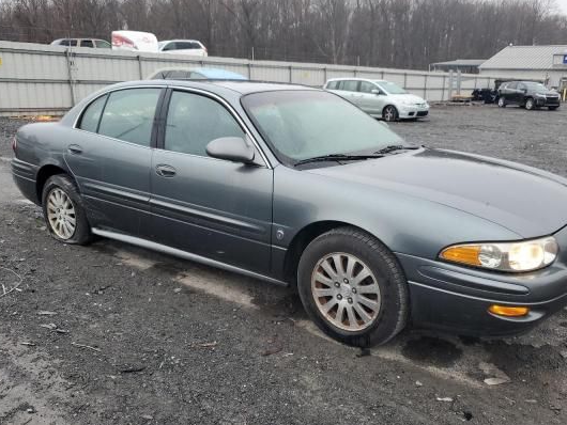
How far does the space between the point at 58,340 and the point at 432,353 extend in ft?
7.44

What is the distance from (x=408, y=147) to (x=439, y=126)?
15295 mm

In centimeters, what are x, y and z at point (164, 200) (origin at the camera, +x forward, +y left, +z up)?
(381, 88, 9)

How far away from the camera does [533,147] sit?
1265 centimetres

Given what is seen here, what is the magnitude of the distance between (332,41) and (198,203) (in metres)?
78.8

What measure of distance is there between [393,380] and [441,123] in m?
18.5

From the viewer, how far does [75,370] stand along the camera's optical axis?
112 inches

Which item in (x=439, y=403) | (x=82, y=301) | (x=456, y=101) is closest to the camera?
(x=439, y=403)

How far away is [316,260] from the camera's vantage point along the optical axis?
10.2 feet

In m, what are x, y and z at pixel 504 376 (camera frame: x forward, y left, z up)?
(2.83, -1.23, -0.91)

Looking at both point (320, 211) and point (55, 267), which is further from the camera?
point (55, 267)

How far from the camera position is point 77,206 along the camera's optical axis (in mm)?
4555

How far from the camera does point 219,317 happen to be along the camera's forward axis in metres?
3.47

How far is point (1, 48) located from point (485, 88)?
32123 mm

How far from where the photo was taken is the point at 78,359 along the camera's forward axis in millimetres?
2944

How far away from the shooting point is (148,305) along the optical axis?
12.0 feet

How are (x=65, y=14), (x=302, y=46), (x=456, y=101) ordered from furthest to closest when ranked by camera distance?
(x=302, y=46) > (x=65, y=14) > (x=456, y=101)

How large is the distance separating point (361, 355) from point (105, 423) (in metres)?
1.43

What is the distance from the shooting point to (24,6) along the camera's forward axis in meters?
50.8

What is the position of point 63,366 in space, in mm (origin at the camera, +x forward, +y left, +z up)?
(2866, 1219, -858)

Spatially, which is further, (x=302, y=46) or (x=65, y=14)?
(x=302, y=46)

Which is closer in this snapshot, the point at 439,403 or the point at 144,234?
the point at 439,403

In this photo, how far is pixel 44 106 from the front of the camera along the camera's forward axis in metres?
16.7
